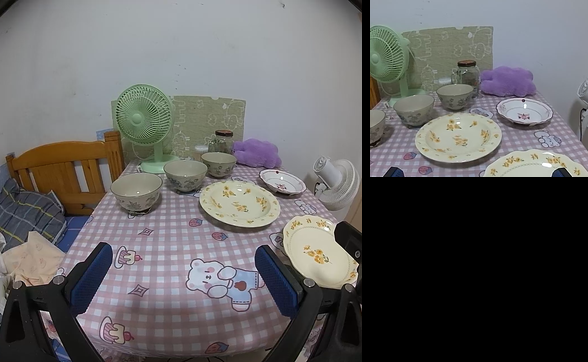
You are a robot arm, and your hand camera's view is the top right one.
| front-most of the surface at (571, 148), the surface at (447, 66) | surface at (571, 148) |
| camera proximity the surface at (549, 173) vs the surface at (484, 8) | surface at (549, 173) |
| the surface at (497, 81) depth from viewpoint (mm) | 702 |
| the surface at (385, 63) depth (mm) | 525 |
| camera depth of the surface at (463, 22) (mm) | 707 |
